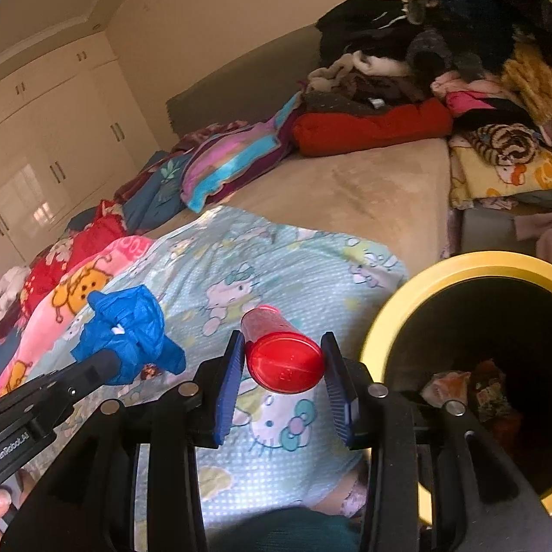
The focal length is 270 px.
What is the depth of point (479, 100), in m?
0.466
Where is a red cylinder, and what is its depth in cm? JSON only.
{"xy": [284, 361], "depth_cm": 10.8}
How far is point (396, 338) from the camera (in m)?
0.224
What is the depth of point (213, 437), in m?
0.063
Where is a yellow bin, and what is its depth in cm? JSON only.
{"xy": [509, 309], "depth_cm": 22.5}
